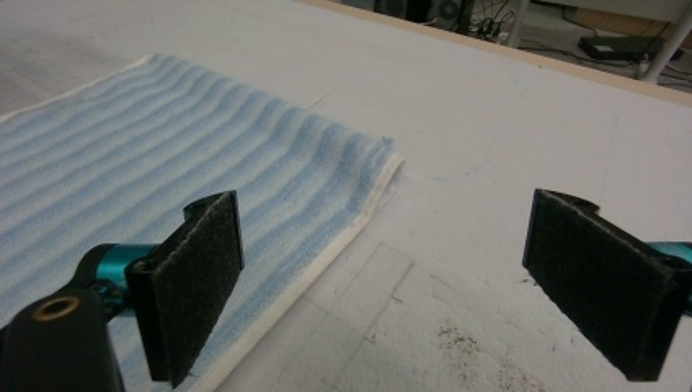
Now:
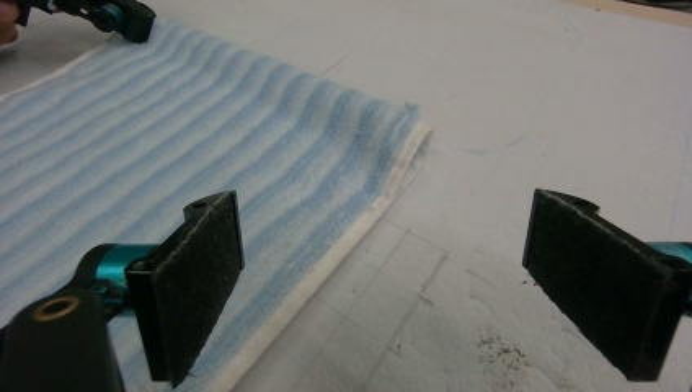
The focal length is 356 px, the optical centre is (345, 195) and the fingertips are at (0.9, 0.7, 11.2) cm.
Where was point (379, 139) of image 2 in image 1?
[360, 166]
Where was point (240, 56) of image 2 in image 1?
[238, 89]
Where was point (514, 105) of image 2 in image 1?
[472, 141]
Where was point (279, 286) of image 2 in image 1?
[273, 286]
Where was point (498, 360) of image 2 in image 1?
[455, 346]
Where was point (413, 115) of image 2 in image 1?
[389, 147]
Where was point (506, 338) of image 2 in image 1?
[461, 329]
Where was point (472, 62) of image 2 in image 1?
[438, 105]
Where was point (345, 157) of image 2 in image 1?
[330, 181]
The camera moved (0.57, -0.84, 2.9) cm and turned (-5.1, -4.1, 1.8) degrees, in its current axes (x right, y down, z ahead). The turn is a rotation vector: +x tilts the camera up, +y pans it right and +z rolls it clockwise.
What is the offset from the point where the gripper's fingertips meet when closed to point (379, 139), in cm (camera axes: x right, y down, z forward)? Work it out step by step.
In image 1: (360, 166)
Lens distortion: small
Without the rotation = (360, 166) rotated by (5.1, 4.1, -1.8) degrees = (385, 133)
Disparity in x = 385 - 379 = 6 px, too small to triangulate
Depth by eye ≈ 19.8 cm
Right of the camera = (x - centre x) × depth / focal length = (379 - 345) × 19.8 / 356 = 1.9 cm
Down from the camera = (y - centre y) × depth / focal length = (139 - 195) × 19.8 / 356 = -3.1 cm
Offset = (right, down, depth) - fingertips = (1.9, -3.1, 19.8) - (0.9, 0.7, 11.2) = (1.0, -3.8, 8.6) cm
Between the fingers? no
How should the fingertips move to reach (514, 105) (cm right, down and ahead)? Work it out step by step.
In image 1: (472, 141)
Lens distortion: small, but the point shifts too little to triangulate reliably
Depth by eye ≈ 20.9 cm
Right of the camera = (x - centre x) × depth / focal length = (514 - 345) × 20.9 / 356 = 9.9 cm
Down from the camera = (y - centre y) × depth / focal length = (105 - 195) × 20.9 / 356 = -5.3 cm
Offset = (right, down, depth) - fingertips = (9.9, -5.3, 20.9) - (0.9, 0.7, 11.2) = (9.0, -6.0, 9.7) cm
Between the fingers? no
